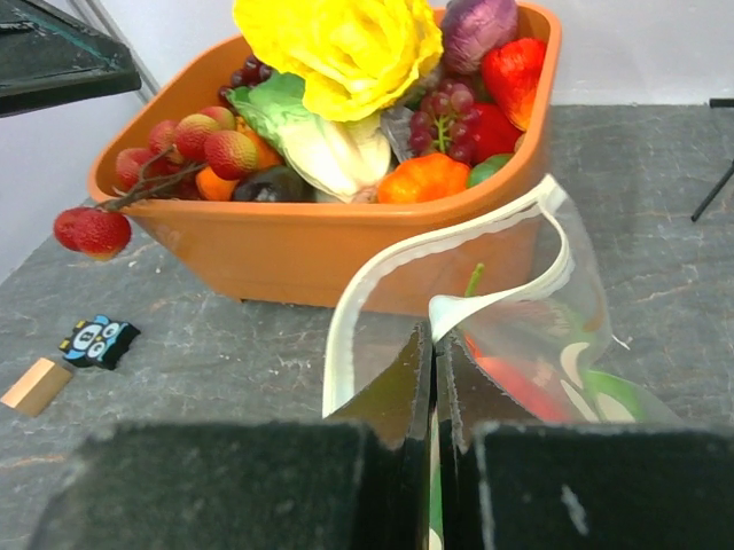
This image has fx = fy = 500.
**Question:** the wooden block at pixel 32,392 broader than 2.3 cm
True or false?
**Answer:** true

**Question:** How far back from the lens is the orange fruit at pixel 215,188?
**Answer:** 40.3 cm

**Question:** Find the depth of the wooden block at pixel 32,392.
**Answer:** 47.3 cm

